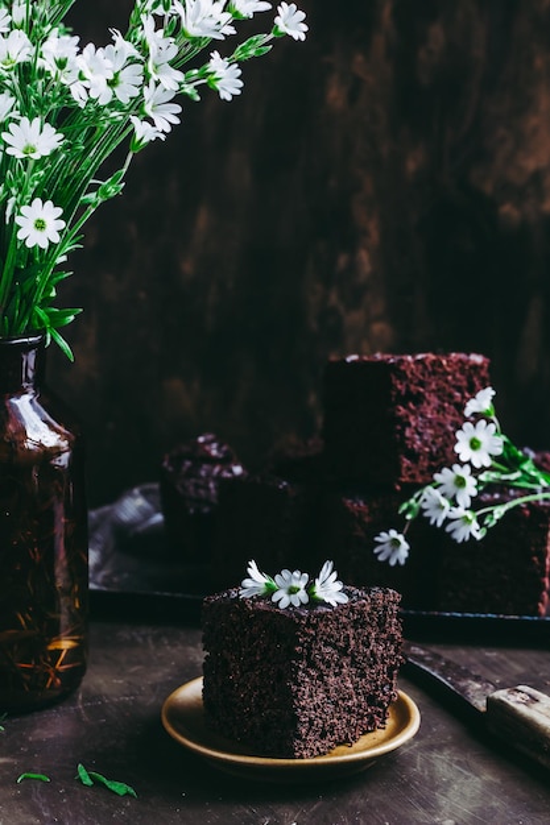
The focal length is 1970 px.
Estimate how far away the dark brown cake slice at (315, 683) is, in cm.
76.2
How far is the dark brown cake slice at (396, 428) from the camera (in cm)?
90.8
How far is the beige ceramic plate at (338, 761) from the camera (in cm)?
75.3
